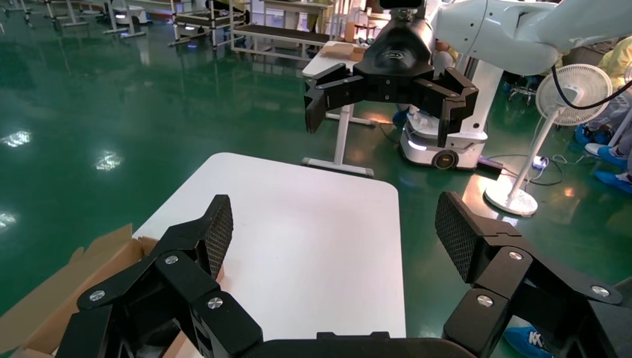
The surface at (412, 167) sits 281.9 cm from the camera.
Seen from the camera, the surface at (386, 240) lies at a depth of 81.0 cm.
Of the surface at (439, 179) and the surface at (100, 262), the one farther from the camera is the surface at (439, 179).
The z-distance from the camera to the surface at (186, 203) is 87.2 cm.
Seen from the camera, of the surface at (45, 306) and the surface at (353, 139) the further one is the surface at (353, 139).
